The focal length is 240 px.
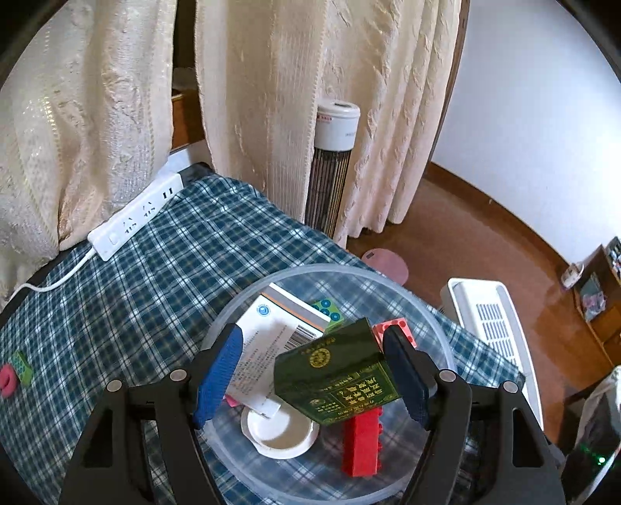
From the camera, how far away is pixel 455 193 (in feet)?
6.593

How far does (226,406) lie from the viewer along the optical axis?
16.7 centimetres

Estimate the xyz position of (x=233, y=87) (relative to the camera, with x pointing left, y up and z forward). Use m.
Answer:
(0.148, 0.332, 0.346)

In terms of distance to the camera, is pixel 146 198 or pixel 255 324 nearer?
pixel 255 324

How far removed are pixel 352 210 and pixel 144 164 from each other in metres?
0.776

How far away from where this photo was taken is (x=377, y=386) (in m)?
0.123

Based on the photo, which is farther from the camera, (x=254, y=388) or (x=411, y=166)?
(x=411, y=166)

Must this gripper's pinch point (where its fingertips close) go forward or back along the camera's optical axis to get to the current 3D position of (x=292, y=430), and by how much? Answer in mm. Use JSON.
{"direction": "forward", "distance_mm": 20}

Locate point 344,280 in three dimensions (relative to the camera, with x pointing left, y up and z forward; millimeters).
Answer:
(-38, -19, 272)

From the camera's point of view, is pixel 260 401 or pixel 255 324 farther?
pixel 255 324

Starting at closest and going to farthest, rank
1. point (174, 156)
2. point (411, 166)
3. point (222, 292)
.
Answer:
1. point (222, 292)
2. point (174, 156)
3. point (411, 166)

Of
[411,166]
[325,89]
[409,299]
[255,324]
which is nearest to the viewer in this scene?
[255,324]

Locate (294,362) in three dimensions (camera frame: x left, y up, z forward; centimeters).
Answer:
(1.0, -5.8, 13.2)

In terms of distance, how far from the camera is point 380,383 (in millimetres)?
122

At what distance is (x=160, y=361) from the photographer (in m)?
0.190

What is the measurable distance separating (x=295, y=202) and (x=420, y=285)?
3.229 feet

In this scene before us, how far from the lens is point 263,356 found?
0.546 feet

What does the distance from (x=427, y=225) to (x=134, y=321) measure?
175.0 centimetres

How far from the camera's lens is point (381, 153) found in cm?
92.3

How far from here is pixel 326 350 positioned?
0.423ft

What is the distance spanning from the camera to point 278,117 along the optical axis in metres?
0.372

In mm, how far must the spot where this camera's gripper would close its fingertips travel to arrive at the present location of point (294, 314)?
71

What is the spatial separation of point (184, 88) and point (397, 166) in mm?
990

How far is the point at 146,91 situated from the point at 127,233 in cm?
20.8

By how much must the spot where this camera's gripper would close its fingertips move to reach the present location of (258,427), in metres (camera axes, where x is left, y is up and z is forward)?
(0.040, -0.091, 0.018)

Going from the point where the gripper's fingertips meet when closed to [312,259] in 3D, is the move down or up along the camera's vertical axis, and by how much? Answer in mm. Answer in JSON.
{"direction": "up", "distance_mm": 39}

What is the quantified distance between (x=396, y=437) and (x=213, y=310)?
0.222m
